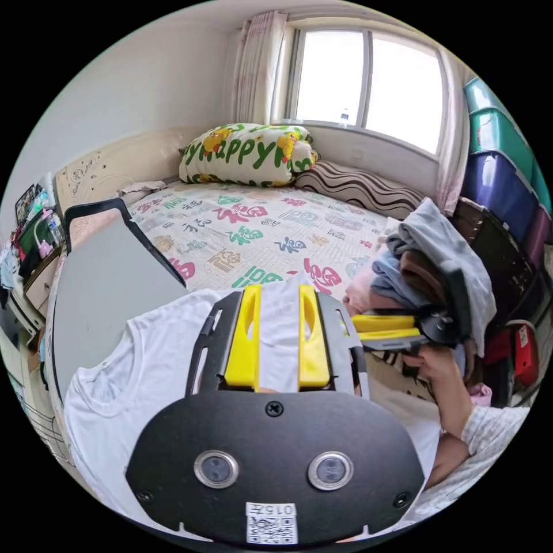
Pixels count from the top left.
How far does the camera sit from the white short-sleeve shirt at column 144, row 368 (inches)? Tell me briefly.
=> Maybe 7.6 inches.
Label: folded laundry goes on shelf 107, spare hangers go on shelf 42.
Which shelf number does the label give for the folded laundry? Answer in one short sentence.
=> The folded laundry goes on shelf 107.
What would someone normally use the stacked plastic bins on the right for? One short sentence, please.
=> They are normally used for storing household belongings.
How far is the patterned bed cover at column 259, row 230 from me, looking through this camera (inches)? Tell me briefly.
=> I'd estimate 21.7 inches.
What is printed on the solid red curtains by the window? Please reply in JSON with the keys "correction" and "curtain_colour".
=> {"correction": "The curtains aren't solid red; they are pale with a faint pinkish pattern.", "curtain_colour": "pale, whitish-pink"}
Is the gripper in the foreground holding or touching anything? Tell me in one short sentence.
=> White fabric shows between its yellow jaws, and it appears to be touching the white shirt.
